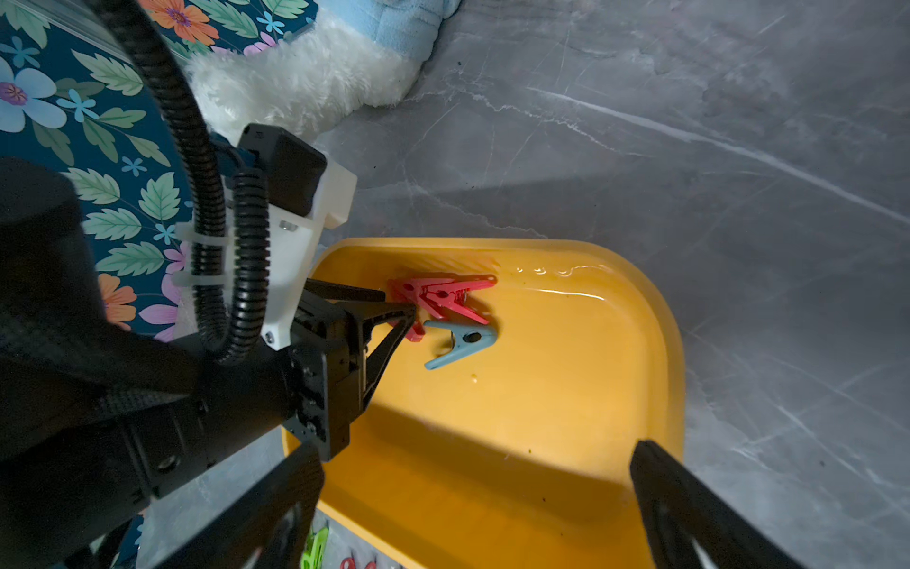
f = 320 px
- Which way is the white teddy bear at (304, 75) from the fingertips, left or right, and how far?
- left 11.8 centimeters
- What's the remaining forward stroke to the white teddy bear at (304, 75)?
- 19.6 centimeters
- Identify whether the end effector should move up or down in the wrist image to point at the white teddy bear at (304, 75).
- up
